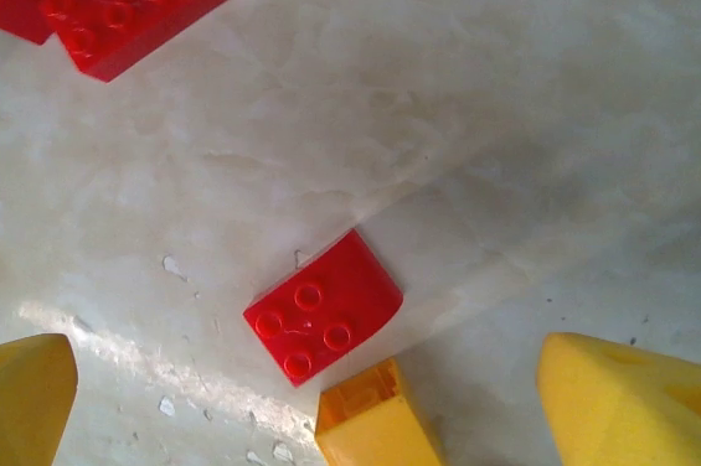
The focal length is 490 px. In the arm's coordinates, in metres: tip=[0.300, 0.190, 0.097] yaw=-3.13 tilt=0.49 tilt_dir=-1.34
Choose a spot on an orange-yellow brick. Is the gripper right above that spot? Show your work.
Orange-yellow brick: at (372, 417)
Where the gripper would land: (329, 284)
Error right in the image ≈ 0.014 m
Error up in the image ≈ -0.039 m
Image right, in the arm's axes = (cos(yaw), sin(yaw)) = (cos(-3.13), sin(-3.13)) = (-1.000, -0.012)
Image up, in the arm's axes = (-sin(yaw), cos(yaw)) = (0.012, -1.000)
Move = error right × image right + error up × image up = 0.014 × (-1.000, -0.012) + (-0.039) × (0.012, -1.000) = (-0.014, 0.039) m
New position = tip + move = (0.300, 0.190) + (-0.014, 0.039) = (0.286, 0.229) m
Length of the move = √((-0.014)² + 0.039²) = 0.041 m
Lined up (within 0.02 m)? 0.041 ≥ 0.02, so no
